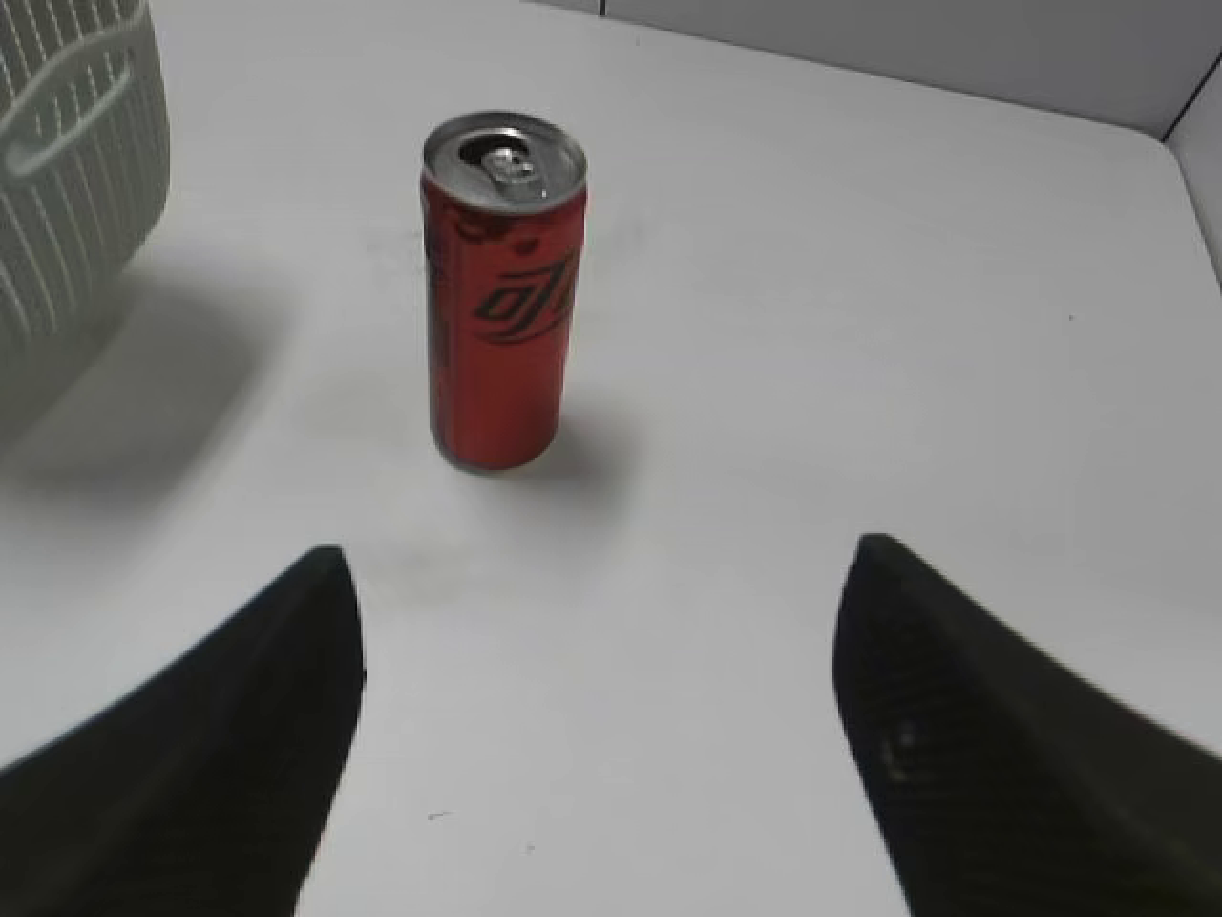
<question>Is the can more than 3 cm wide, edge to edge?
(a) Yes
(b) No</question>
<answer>a</answer>
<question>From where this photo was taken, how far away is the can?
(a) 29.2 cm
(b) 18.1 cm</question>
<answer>a</answer>
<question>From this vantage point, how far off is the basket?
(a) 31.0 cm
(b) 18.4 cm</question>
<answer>a</answer>
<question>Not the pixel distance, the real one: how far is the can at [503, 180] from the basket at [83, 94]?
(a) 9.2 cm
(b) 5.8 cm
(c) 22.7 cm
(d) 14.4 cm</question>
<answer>d</answer>
